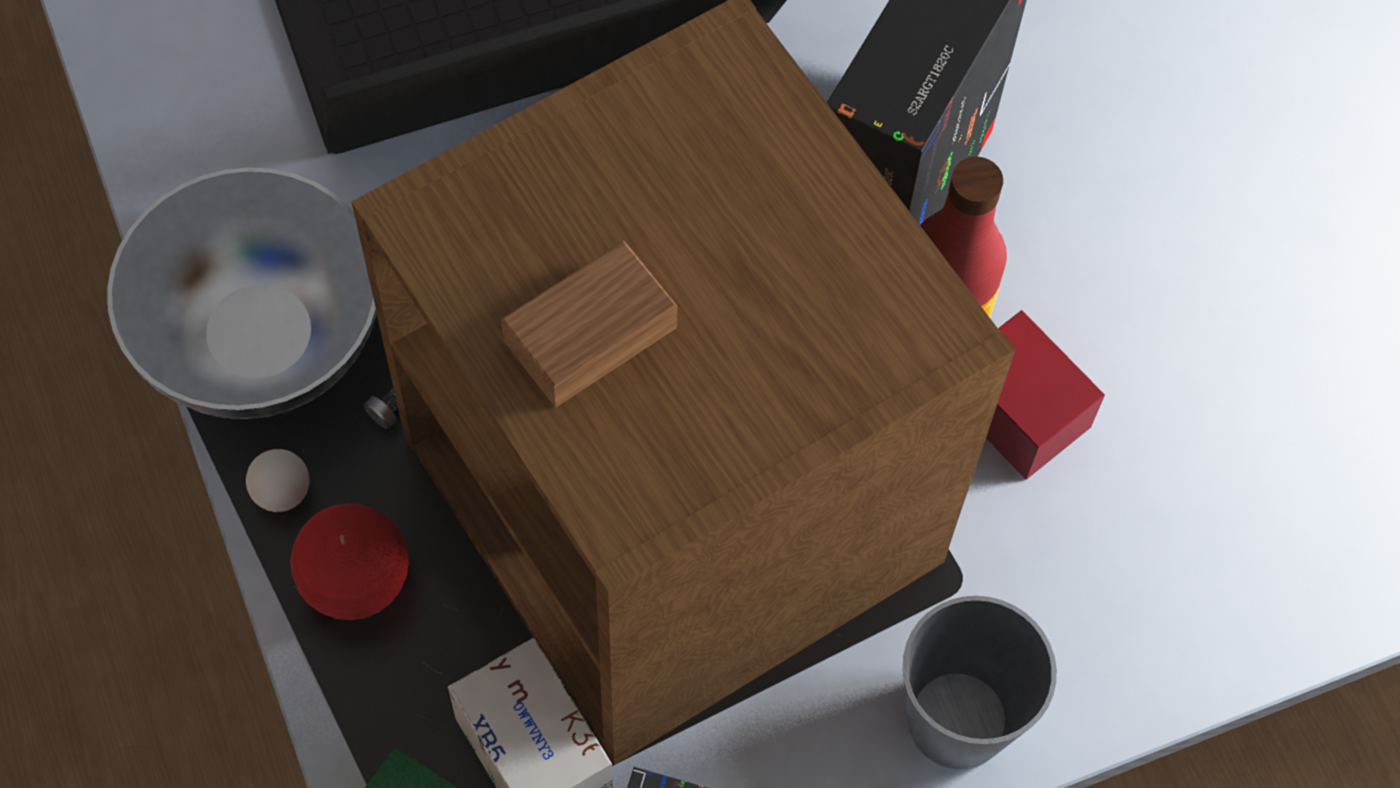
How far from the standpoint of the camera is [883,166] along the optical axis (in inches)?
57.40

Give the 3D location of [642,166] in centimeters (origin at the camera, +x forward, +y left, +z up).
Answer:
(129.5, 3.1, 12.2)

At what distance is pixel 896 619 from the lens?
5.033 ft

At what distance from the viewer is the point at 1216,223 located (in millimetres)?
1656

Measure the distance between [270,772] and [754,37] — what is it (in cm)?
110.3

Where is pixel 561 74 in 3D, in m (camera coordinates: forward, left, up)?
(1.639, 0.094, 0.216)

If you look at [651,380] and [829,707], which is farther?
[829,707]

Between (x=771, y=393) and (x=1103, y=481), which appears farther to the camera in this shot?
(x=1103, y=481)

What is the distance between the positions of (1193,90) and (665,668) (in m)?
0.612

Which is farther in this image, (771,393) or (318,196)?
(318,196)

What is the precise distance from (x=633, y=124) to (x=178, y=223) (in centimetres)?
41.8

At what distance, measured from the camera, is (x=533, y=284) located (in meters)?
1.265

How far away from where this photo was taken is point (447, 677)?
151.2 centimetres

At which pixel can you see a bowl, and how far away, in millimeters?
(242, 293), 1612 millimeters

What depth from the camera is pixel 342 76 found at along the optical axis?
1.673 metres

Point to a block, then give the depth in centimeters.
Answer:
(589, 323), 122.5 centimeters

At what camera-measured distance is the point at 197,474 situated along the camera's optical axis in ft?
7.585

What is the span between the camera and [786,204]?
1.288 meters

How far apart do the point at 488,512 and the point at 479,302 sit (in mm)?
310
